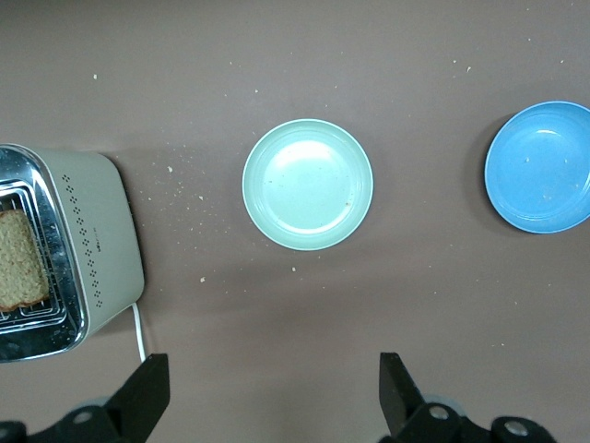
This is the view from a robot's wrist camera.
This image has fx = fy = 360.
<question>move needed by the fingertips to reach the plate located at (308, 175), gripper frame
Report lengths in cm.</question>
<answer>Right by 2.6 centimetres, up by 10.4 centimetres and forward by 40.1 centimetres.</answer>
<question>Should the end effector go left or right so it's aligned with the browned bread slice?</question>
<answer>Left.</answer>
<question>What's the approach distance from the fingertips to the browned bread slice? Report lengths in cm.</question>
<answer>23.8 centimetres.</answer>
